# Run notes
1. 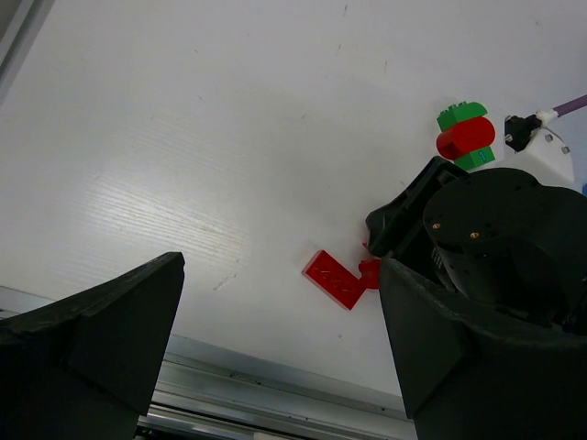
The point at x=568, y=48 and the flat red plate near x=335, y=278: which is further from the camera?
The point at x=568, y=48
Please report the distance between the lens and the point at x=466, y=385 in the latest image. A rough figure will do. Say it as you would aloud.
Seventy-five millimetres
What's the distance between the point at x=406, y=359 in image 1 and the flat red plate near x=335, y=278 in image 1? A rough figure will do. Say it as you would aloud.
Two hundred sixty-nine millimetres
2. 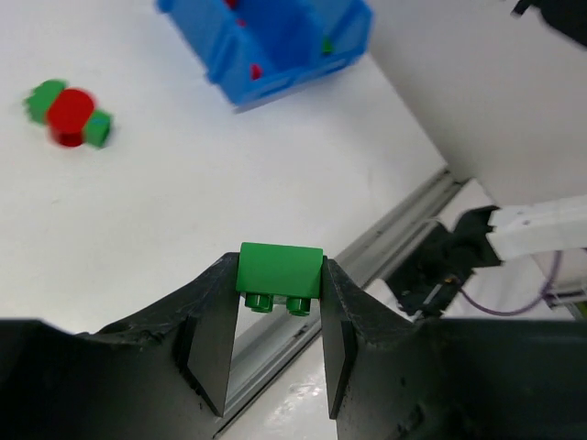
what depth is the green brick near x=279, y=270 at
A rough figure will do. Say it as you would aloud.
One hundred thirty-six millimetres
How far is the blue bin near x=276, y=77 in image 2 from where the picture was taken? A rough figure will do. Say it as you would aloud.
Five hundred thirty millimetres
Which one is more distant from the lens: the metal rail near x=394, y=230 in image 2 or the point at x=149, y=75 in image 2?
The metal rail near x=394, y=230 in image 2
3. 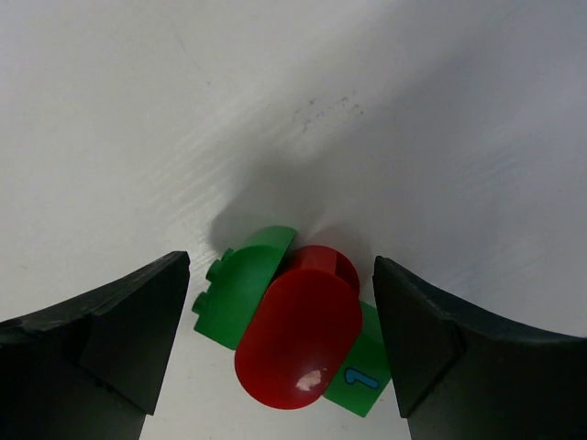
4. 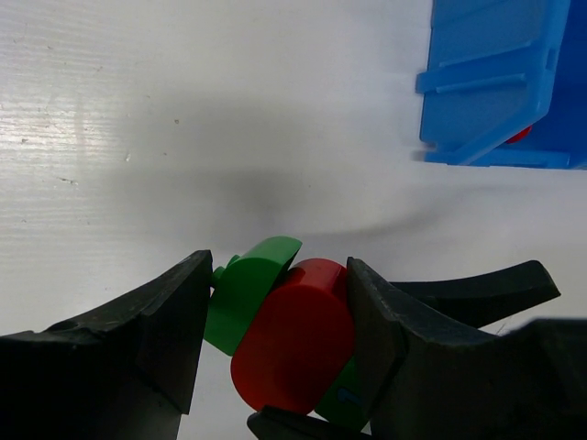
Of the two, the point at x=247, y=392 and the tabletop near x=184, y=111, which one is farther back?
The tabletop near x=184, y=111
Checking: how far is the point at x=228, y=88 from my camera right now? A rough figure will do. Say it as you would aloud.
Two hundred forty-seven millimetres
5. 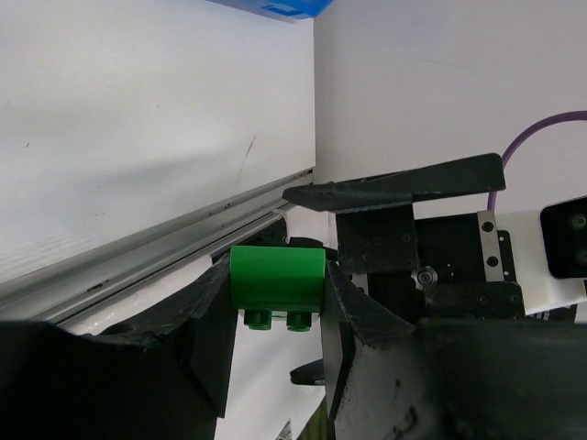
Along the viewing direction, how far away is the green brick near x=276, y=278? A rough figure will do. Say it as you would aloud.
One hundred twenty-four millimetres
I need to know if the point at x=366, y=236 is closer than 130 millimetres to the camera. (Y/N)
N
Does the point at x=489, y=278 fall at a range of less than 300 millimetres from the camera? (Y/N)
Y
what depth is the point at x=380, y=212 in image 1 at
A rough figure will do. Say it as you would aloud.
Three hundred sixty-two millimetres
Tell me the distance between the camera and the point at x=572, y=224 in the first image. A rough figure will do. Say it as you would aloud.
One hundred fifty-five millimetres
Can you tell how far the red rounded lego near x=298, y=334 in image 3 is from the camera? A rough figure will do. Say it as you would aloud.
One hundred twenty-nine millimetres
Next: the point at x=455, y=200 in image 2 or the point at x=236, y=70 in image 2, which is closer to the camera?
The point at x=236, y=70 in image 2
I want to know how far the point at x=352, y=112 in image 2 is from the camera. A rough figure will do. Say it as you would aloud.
Six hundred seventy-six millimetres
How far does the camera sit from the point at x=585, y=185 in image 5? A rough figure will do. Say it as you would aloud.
Five hundred eighty-three millimetres
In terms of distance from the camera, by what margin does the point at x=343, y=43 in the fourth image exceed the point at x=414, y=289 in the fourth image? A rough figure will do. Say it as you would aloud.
Eighty-eight millimetres
